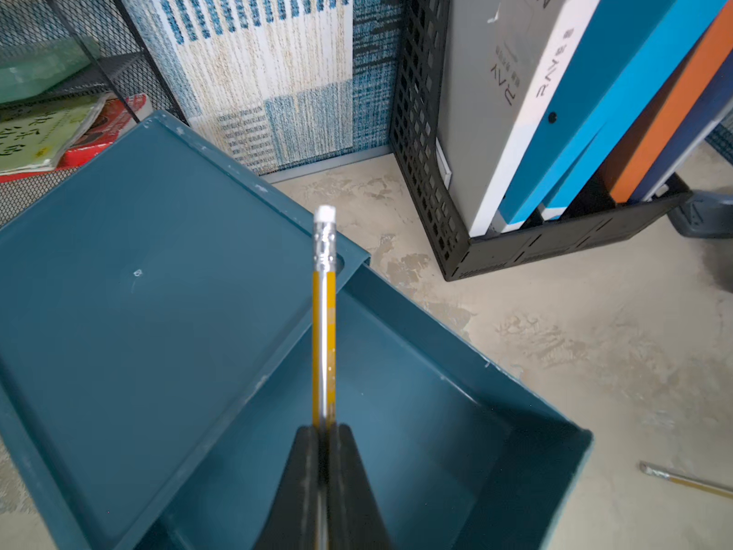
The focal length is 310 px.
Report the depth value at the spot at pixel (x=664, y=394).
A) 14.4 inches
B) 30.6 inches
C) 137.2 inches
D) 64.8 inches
A
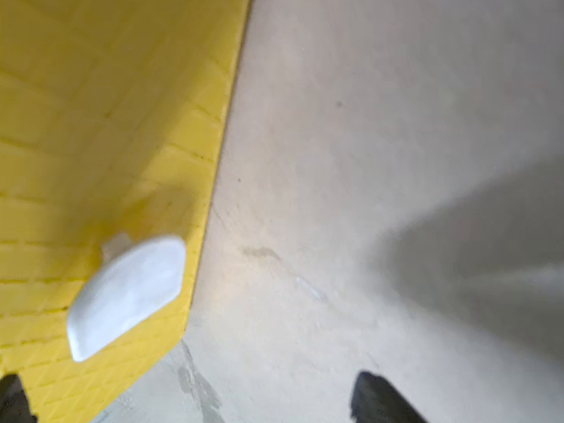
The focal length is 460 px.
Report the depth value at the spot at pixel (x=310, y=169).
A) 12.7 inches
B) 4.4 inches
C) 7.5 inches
B
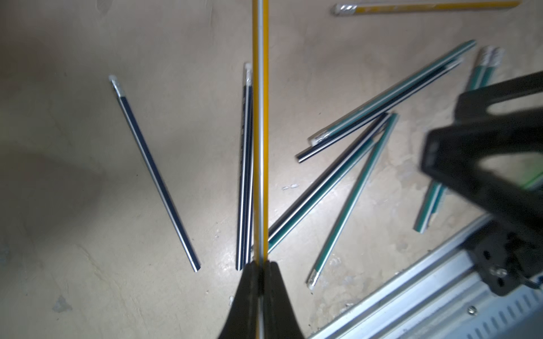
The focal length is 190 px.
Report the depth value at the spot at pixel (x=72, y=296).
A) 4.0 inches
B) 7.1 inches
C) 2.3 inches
B
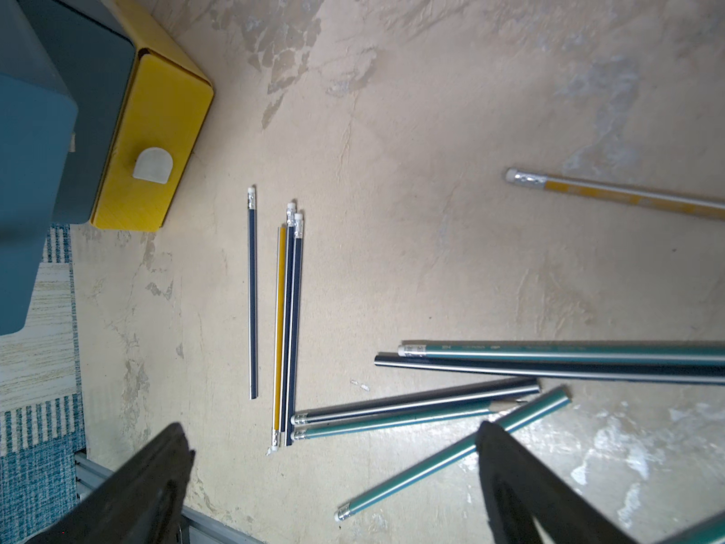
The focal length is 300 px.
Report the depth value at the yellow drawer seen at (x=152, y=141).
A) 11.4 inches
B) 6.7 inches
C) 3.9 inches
A
